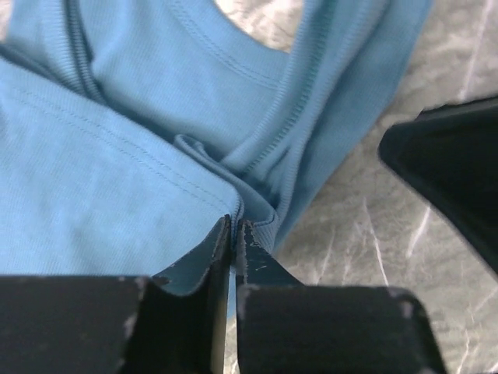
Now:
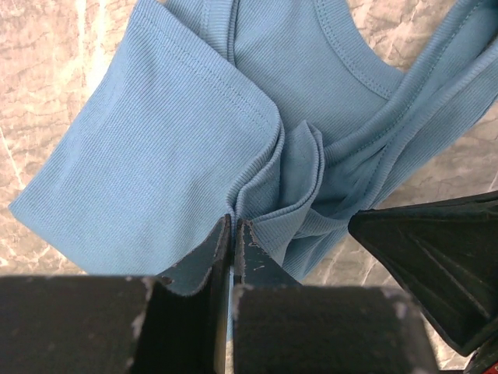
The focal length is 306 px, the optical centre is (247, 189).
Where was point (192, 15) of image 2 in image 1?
[35, 45]
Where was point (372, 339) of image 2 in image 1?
on the gripper
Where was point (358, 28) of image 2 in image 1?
[226, 13]
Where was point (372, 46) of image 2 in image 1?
[249, 30]
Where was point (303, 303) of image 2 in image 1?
on the gripper
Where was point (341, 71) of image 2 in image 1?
[218, 69]
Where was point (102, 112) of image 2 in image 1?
out of view
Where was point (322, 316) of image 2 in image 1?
on the gripper
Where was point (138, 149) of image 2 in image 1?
[9, 206]
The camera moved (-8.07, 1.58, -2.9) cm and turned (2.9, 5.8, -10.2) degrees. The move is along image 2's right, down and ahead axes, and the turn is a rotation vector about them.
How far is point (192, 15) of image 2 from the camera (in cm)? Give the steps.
Match in image 1: (35, 45)
Lens distortion: small
Without the rotation = (35, 45) rotated by (-2.9, -5.8, 10.2) degrees = (22, 14)
Shift in x = 22 - 192 = -170 px
Pixels from centre = 22 - 247 = -225 px
Depth = (focal length * move right - pixels from centre * move ahead) / shift = (306 * (-8.07) - (-225) * (-2.9)) / (-170) = (-2469.42 - 652.5) / (-170) = -3121.92 / (-170) = 18.4 cm
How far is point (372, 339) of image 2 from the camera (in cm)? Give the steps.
Match in image 1: it moves with the camera, so can't triangulate
Depth ≈ 3.0 cm
